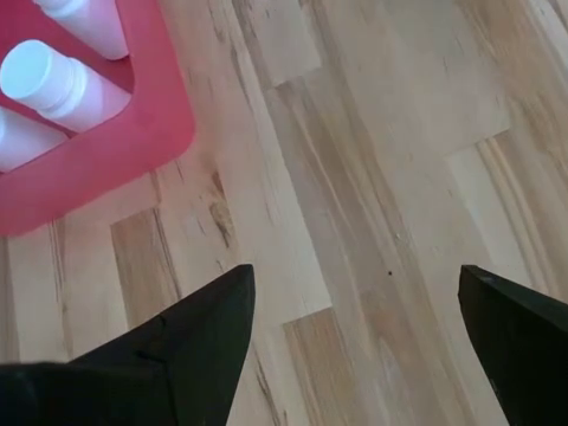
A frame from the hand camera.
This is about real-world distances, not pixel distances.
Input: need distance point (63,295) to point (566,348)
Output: 297 millimetres
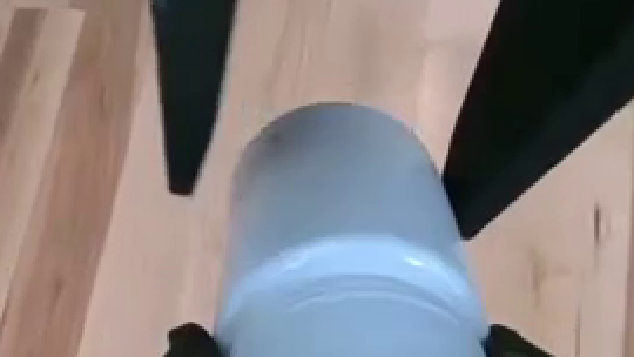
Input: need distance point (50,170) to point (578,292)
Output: 249 millimetres
